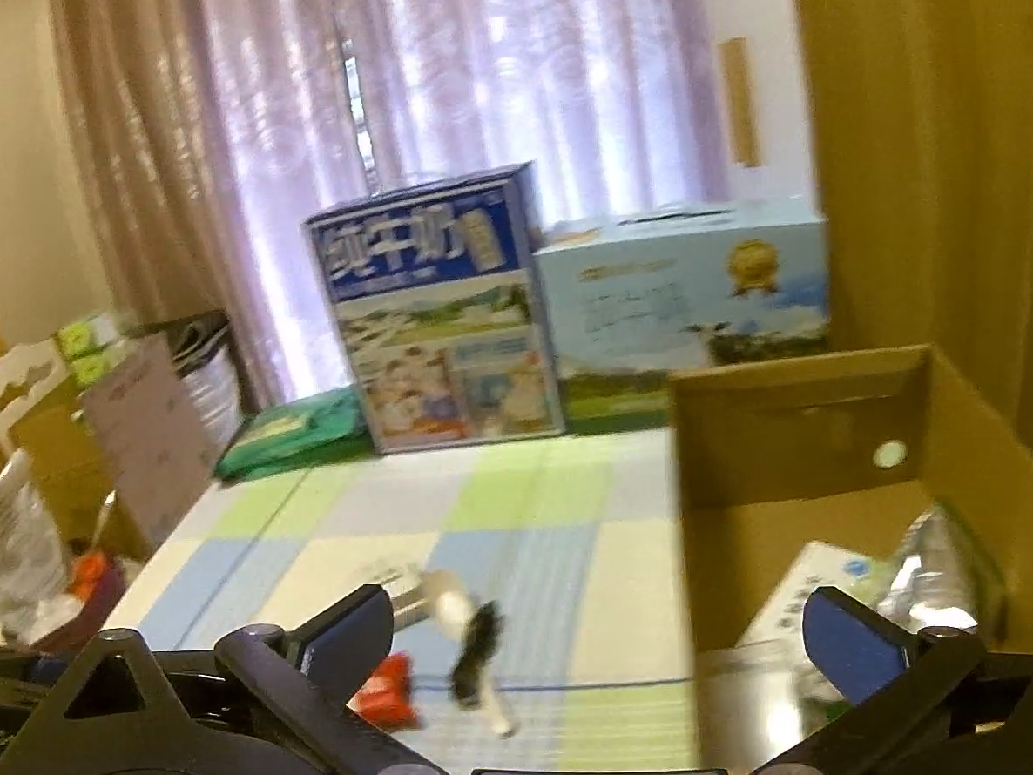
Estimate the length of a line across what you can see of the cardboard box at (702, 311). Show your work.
Physical size ≈ 27.0 cm
Edge pixels: (553, 339), (828, 288)
Size in pixels = sqrt((828 - 553)^2 + (339 - 288)^2) = 280 px
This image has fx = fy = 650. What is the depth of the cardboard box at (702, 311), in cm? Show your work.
Distance from the camera = focal length * physical size / size in pixels = 650 * 27.0 / 280 = 62.7 cm
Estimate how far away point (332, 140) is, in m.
1.400
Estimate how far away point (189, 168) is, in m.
1.414
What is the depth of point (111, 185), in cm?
147.4
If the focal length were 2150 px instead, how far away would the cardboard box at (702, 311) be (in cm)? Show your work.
Distance from the camera = focal length * physical size / size in pixels = 2150 * 27.0 / 280 = 207.3 cm
